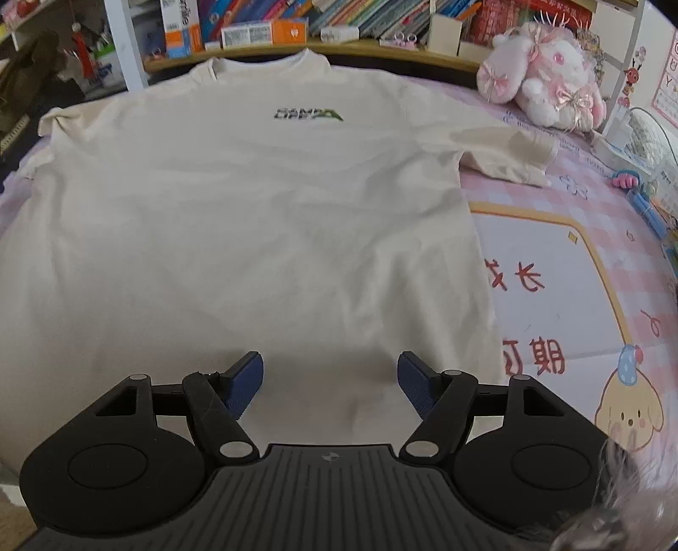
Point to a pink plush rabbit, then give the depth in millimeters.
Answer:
(543, 89), 309 millimeters

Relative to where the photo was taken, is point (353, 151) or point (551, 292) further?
point (353, 151)

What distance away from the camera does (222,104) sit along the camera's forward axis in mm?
335

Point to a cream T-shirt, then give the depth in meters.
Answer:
(237, 221), 0.219 meters

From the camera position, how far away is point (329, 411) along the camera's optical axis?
0.147 m

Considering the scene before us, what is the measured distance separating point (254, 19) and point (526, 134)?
0.477 m

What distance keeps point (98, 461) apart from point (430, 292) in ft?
0.582

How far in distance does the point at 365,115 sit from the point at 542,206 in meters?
0.208

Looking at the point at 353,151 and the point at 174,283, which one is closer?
the point at 174,283

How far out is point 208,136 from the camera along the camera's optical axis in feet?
0.954

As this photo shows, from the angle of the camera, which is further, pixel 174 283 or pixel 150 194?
pixel 150 194

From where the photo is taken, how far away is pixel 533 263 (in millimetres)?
206

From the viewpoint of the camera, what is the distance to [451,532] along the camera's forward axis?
3.4cm

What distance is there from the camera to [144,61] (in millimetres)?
404

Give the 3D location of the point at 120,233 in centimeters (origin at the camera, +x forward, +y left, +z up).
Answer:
(21.5, 16.7, 4.0)

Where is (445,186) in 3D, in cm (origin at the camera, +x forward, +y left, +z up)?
(23.1, -9.3, 7.6)

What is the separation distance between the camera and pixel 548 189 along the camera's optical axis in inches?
10.27

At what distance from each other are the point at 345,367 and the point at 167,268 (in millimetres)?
134

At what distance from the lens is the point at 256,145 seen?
276mm

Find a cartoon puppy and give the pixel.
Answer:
[627,416]

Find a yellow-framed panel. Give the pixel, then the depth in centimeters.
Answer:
[551, 271], 20.2 centimeters
